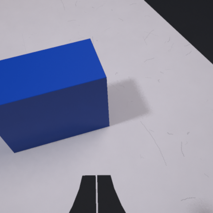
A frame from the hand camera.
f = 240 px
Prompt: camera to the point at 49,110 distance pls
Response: Approximately 23.4 centimetres

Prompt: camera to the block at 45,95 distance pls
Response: Approximately 21.6 centimetres

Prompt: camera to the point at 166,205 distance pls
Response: Approximately 23.9 centimetres

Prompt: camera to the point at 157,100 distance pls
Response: Approximately 31.4 centimetres

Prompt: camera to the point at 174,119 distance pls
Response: Approximately 29.6 centimetres

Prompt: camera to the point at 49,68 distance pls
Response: Approximately 23.1 centimetres

